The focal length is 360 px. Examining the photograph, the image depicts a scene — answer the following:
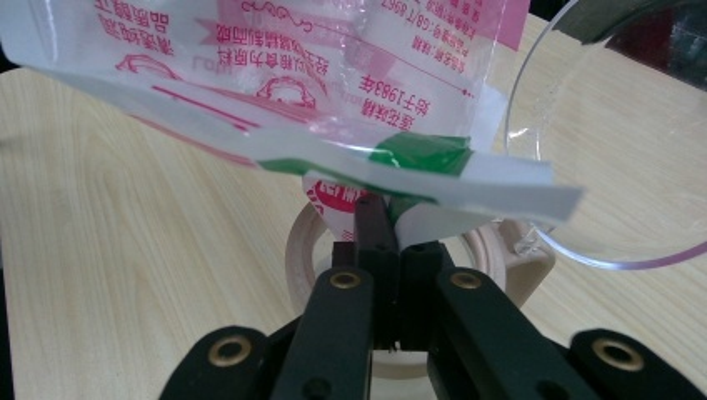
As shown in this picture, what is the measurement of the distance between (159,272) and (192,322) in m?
0.044

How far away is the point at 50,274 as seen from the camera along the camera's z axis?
0.738 ft

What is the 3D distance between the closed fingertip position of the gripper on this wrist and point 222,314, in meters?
0.143

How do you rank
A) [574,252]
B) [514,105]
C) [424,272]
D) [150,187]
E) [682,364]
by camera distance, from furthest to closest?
1. [150,187]
2. [682,364]
3. [514,105]
4. [574,252]
5. [424,272]

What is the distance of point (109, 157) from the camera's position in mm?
291

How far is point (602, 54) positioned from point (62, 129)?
0.388m

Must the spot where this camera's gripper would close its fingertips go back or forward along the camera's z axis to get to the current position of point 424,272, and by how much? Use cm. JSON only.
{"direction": "back", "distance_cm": 3.3}

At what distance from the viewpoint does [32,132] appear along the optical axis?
1.014 ft

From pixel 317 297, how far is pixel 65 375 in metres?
0.202

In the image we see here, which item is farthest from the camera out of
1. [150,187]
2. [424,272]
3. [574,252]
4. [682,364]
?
[150,187]

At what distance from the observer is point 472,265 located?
0.440 feet

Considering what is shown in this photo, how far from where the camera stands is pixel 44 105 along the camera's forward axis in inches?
13.09

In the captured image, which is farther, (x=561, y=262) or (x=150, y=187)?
(x=150, y=187)

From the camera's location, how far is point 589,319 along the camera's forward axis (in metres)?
0.212

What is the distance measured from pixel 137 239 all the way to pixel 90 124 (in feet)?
0.482

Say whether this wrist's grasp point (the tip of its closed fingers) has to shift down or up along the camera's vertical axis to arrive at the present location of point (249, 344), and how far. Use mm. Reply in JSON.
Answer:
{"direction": "down", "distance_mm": 17}

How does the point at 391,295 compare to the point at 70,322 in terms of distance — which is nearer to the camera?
the point at 391,295

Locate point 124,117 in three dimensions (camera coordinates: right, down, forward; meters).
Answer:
(-0.206, -0.074, 0.324)

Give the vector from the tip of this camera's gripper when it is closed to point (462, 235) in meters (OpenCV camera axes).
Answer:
(0.031, 0.007, 0.021)

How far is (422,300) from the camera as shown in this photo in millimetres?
80

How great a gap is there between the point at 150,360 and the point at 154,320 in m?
0.023

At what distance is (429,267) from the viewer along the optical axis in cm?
8.0

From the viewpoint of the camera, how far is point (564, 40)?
117 mm

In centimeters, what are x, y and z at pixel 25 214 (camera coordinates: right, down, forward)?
(-23.1, 1.0, 25.4)

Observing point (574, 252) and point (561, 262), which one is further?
point (561, 262)

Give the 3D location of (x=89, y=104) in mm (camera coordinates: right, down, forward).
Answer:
(-246, -89, 335)

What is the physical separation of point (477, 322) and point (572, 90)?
0.107 metres
